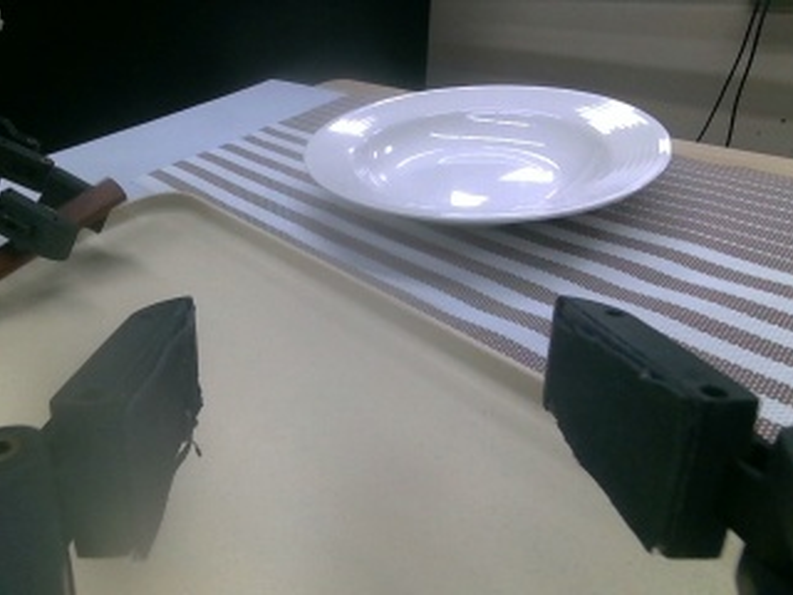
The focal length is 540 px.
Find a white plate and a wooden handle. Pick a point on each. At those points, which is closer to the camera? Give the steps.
White plate: pixel (501, 154), depth ≈ 37.1 cm
Wooden handle: pixel (90, 207), depth ≈ 30.3 cm
Comparison: 30.3 < 37.1
Answer: wooden handle
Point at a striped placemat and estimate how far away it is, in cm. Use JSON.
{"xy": [717, 254], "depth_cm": 26.4}
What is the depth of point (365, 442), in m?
0.192
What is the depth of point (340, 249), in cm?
30.7
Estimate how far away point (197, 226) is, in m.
0.342
